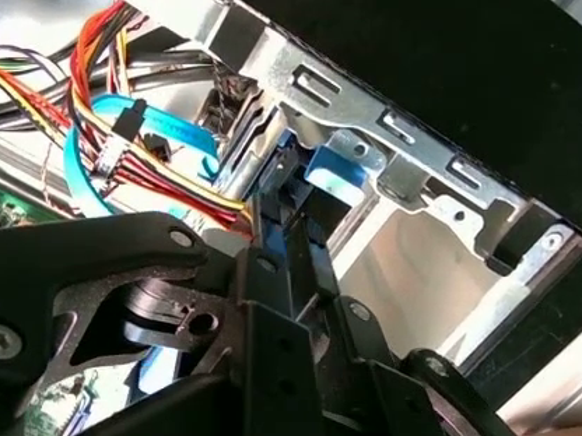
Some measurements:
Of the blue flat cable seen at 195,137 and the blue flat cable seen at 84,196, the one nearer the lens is the blue flat cable seen at 84,196.
